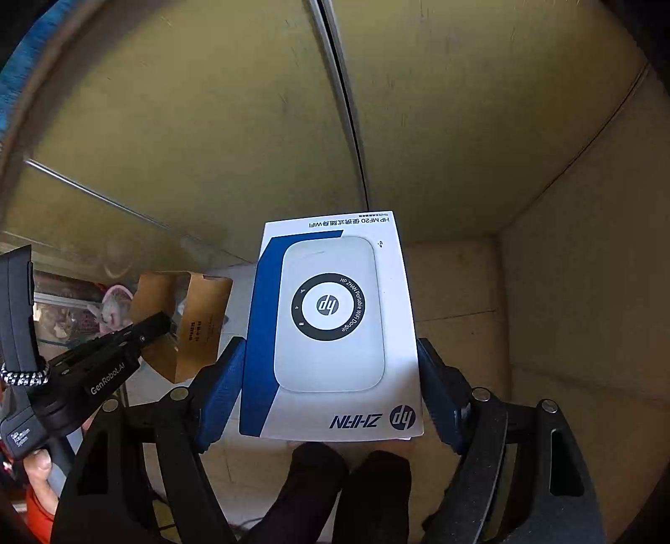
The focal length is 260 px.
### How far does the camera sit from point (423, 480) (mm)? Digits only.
498

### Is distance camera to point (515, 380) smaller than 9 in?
no

